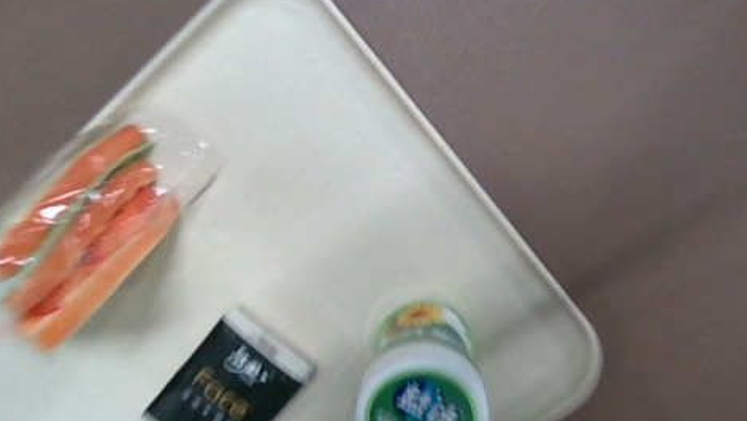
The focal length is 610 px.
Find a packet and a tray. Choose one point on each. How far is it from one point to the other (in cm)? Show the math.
Packet: at (30, 277), depth: about 23.0 cm
Tray: at (340, 213), depth: about 31.1 cm
Gap in the image plane: about 11.4 cm
Depth gap = 31.1 - 23.0 = 8.1 cm
Total distance = sqrt(gap in the image plane^2 + depth gap^2) = sqrt(11.4^2 + 8.1^2) = 14.0 cm
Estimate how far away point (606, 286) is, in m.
0.314
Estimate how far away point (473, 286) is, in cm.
31.6
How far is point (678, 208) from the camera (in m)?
0.303
